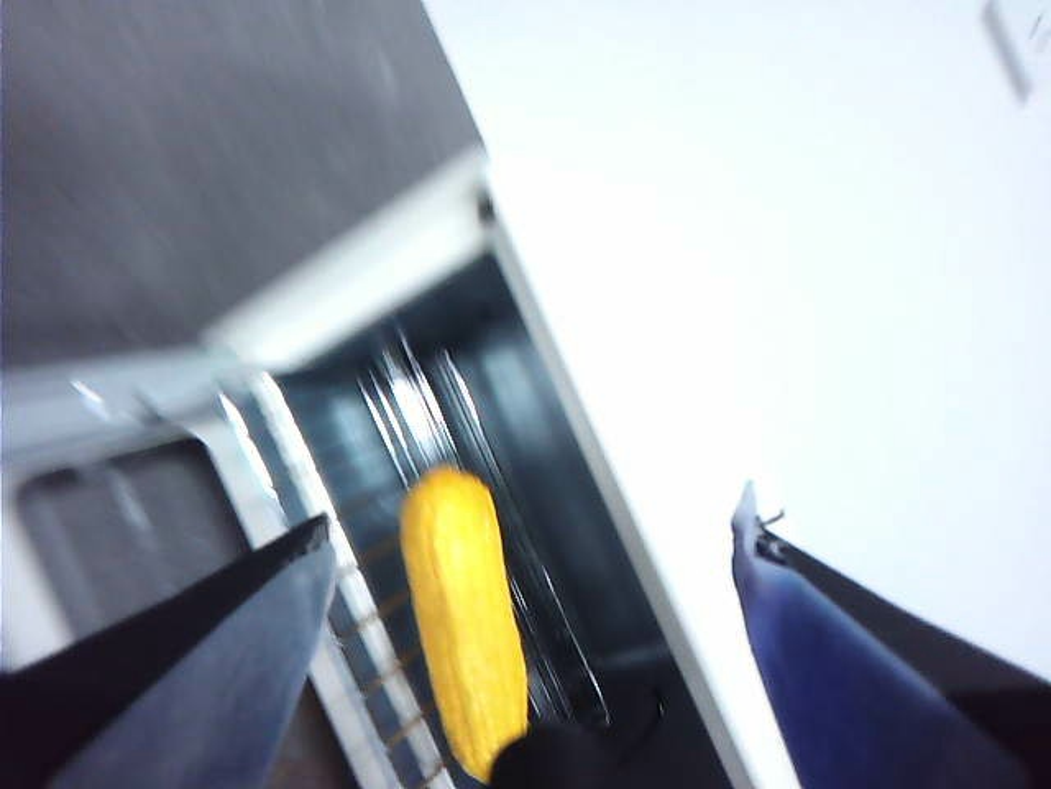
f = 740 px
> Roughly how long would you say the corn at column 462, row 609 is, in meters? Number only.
0.124
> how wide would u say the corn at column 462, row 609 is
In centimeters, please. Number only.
4.2
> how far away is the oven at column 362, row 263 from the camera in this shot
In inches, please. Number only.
12.4
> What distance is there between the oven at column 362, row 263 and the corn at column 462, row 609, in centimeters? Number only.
15.3
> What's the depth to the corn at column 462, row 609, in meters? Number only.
0.313
